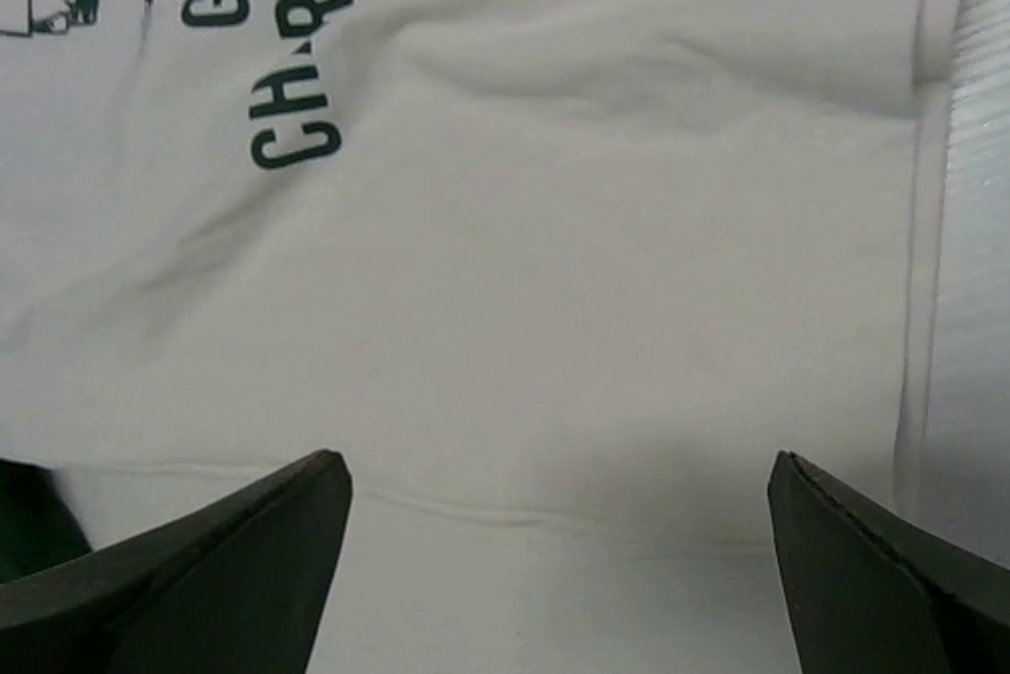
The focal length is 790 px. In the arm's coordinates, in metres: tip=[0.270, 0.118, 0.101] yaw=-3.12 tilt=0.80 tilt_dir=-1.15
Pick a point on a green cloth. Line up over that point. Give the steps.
Green cloth: pixel (15, 530)
Where the gripper would land: (686, 397)
Offset right in the picture: about -0.294 m
Offset up in the picture: about -0.077 m
Picture right, in the arm's axes = (cos(yaw), sin(yaw)) = (cos(-3.12), sin(-3.12)) = (-1.000, -0.022)
Picture up, in the arm's axes = (-sin(yaw), cos(yaw)) = (0.022, -1.000)
Move = offset right * picture right + offset up * picture up = -0.294 * (-1.000, -0.022) + (-0.077) * (0.022, -1.000) = (0.292, 0.083) m
Target = tip + move = (0.270, 0.118) + (0.292, 0.083) = (0.562, 0.201) m
Distance to move = sqrt(0.292^2 + 0.083^2) = 0.304 m
Lined up already (within 0.02 m)? 0.304 >= 0.02, so no
